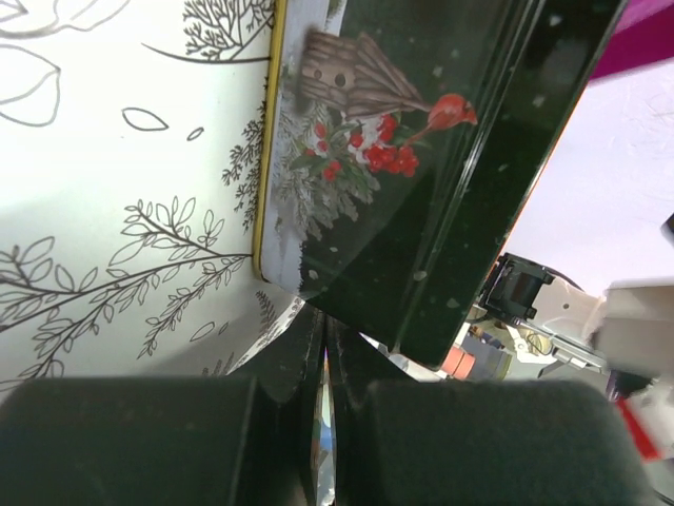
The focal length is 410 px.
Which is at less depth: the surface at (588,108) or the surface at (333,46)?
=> the surface at (333,46)
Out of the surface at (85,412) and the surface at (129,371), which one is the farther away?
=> the surface at (129,371)
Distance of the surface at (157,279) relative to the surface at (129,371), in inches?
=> roughly 0.9 in
